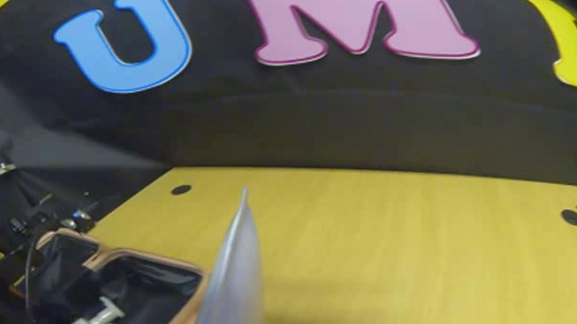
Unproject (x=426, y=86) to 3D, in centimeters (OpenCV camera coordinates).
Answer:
(26.0, -17.6, 45.7)

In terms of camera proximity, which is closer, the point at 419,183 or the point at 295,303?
the point at 295,303

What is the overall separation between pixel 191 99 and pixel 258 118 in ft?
0.501

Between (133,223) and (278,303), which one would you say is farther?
(133,223)

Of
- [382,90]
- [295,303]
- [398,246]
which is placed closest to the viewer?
[295,303]

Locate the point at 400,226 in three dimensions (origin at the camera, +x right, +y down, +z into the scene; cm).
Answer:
(19.2, 10.8, 44.5)

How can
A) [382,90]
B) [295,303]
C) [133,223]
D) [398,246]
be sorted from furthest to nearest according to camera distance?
[133,223], [382,90], [398,246], [295,303]

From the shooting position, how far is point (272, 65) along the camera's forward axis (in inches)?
20.22

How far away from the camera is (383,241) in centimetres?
41.9

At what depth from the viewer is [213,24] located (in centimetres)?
47.2

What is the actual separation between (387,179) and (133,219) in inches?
23.65

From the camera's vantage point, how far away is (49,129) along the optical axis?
585 mm

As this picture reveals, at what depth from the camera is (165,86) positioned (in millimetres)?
582

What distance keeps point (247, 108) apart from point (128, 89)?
0.944 feet

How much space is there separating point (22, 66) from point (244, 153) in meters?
0.675

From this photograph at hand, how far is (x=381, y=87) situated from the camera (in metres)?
0.491

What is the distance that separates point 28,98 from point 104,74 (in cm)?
25.2

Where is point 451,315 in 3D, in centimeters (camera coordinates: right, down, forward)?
(22.9, 19.3, 26.9)

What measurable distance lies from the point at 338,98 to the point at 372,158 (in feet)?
0.544

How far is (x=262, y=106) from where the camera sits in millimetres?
583

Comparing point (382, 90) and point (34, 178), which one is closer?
point (382, 90)

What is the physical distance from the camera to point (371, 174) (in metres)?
0.606

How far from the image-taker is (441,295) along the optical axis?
11.99 inches
